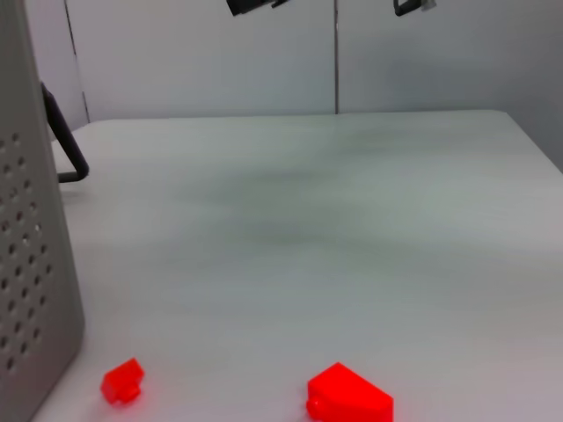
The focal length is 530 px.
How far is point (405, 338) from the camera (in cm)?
27.7
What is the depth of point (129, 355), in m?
0.28
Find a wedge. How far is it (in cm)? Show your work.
Location: (348, 396)
Opposite edges: (308, 392), (385, 392)
Apparent size = 385 − 308 = 77 px
True size ≈ 3.2 cm
Distance = focal length × true size / apparent size = 530 × 3.2 / 77 = 22.0 cm
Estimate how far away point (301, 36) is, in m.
0.74
